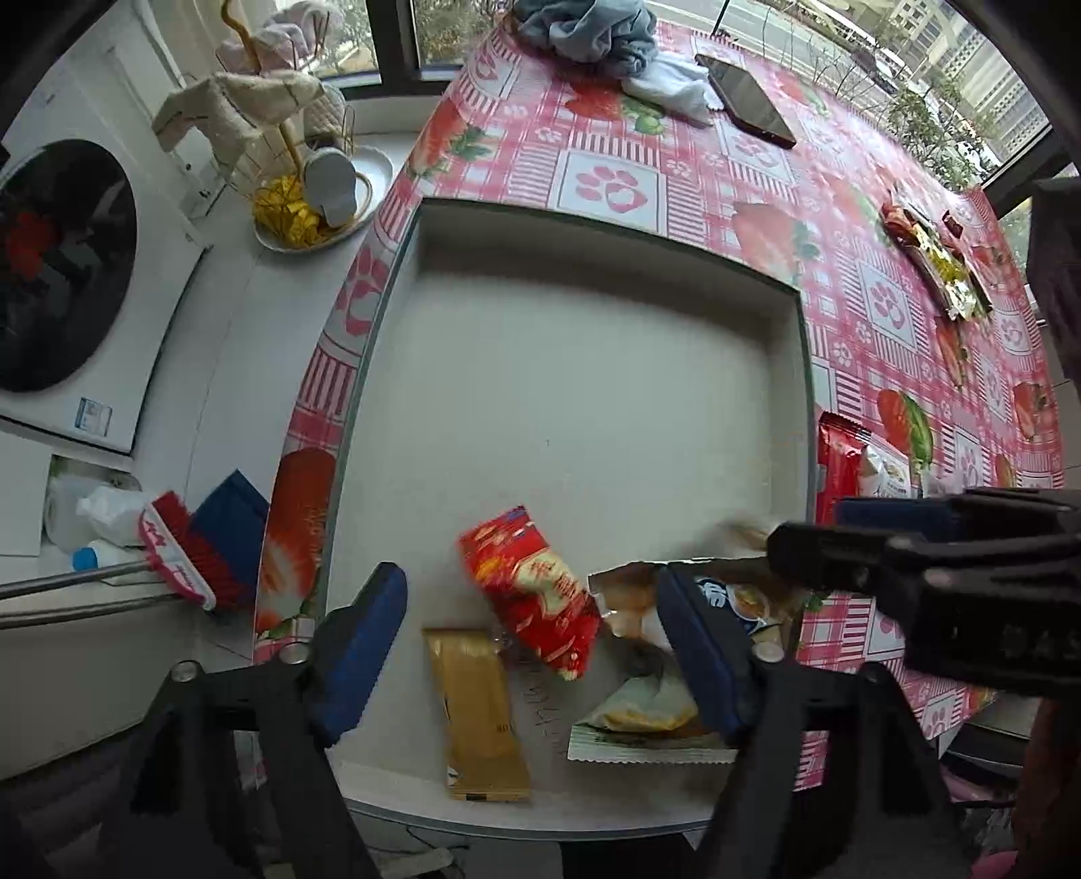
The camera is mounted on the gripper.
**Any idea how wide the red snack packet located at (531, 587) is?**
0.032 m

**How far is it from the red snack packet located at (531, 587) over to the shallow white tray located at (621, 383)?**
0.109 m

**Which has the lower depth value, the shallow white tray located at (621, 383) or the red snack packet located at (531, 587)?**
the red snack packet

